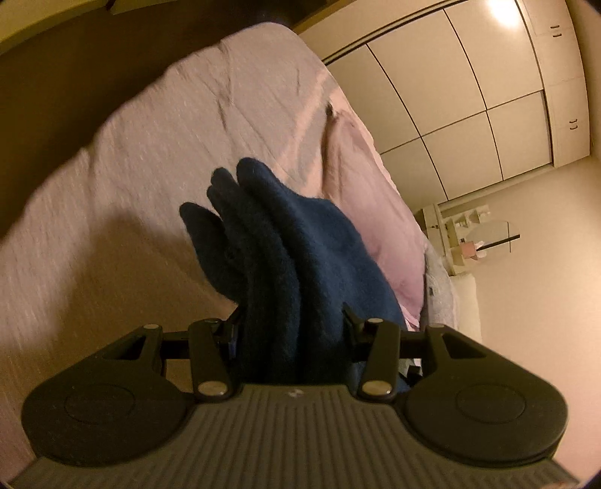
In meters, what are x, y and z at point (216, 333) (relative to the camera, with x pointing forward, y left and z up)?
(0.096, 0.030, -0.033)

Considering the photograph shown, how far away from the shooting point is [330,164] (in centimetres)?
70.6

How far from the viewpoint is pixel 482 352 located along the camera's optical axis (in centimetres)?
6.8

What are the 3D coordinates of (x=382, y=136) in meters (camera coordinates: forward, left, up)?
(2.066, -0.675, 0.856)

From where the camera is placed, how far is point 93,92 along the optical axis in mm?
766

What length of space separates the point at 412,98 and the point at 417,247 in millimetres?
1394

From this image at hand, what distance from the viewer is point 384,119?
194.6 centimetres

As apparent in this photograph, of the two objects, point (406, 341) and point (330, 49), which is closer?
point (406, 341)

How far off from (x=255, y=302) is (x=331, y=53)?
196.6 cm

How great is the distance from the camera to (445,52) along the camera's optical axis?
1.433m

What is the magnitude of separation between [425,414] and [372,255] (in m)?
0.677

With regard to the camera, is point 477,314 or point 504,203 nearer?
point 477,314

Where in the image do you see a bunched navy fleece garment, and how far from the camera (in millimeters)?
(301, 264), 114 millimeters

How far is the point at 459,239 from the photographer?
7.471 ft

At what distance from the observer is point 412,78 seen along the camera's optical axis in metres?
1.648

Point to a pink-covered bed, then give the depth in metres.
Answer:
(158,158), 0.306 metres

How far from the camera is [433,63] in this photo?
1.526 m

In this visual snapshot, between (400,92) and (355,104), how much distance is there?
1.181 ft

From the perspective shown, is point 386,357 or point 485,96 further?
point 485,96
